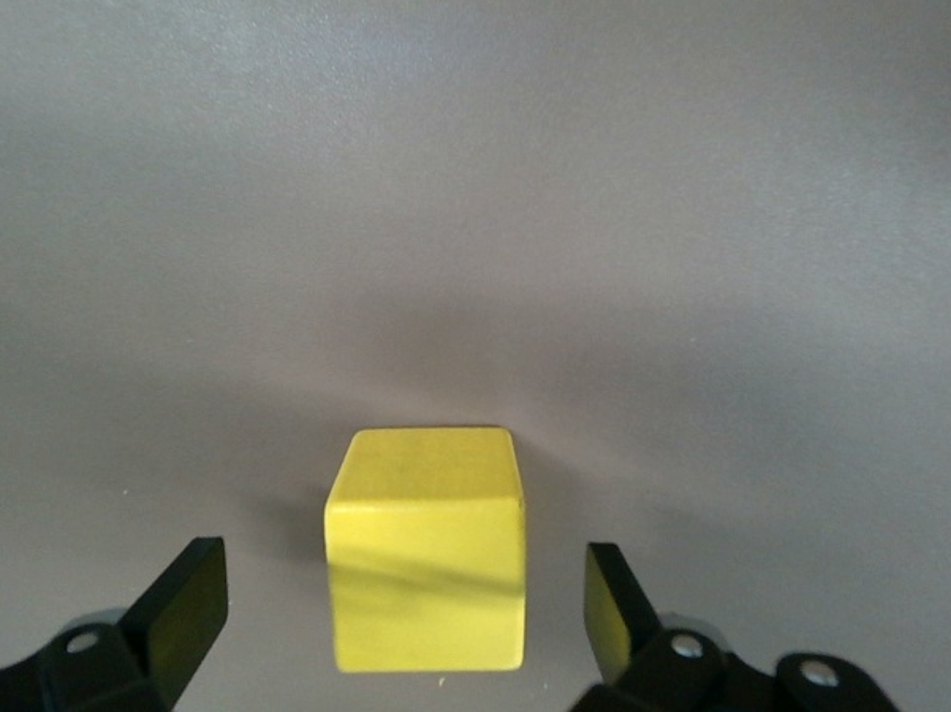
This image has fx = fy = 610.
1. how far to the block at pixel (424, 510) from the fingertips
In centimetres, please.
approx. 2.1 centimetres
